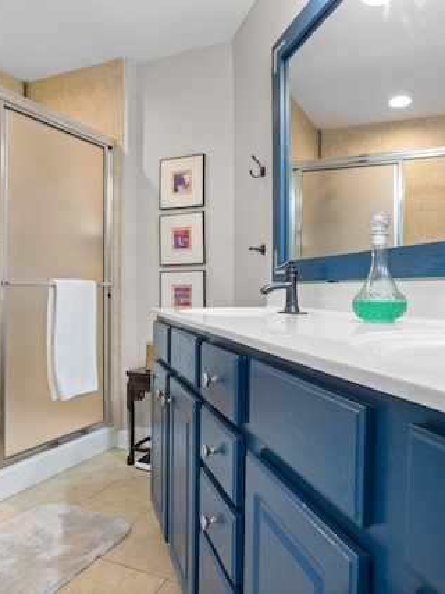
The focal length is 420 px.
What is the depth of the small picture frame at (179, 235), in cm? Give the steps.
Opposite edges: (182, 213), (182, 265)
True size ≈ 33.0 cm
Apparent size = 265 - 213 = 52 px
Distance = focal length × true size / apparent size = 420 × 33.0 / 52 = 266.5 cm
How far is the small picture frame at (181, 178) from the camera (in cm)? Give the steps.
Opposite edges: (181, 156), (181, 208)
True size ≈ 32.9 cm
Apparent size = 208 - 156 = 52 px
Distance = focal length × true size / apparent size = 420 × 32.9 / 52 = 265.7 cm
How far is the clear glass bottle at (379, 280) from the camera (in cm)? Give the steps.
Opposite edges: (379, 212), (379, 322)
True size ≈ 27.4 cm
Apparent size = 322 - 212 = 110 px
Distance = focal length × true size / apparent size = 420 × 27.4 / 110 = 104.6 cm
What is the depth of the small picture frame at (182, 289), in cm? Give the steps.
Opposite edges: (159, 289), (205, 289)
True size ≈ 29.1 cm
Apparent size = 205 - 159 = 46 px
Distance = focal length × true size / apparent size = 420 × 29.1 / 46 = 265.7 cm
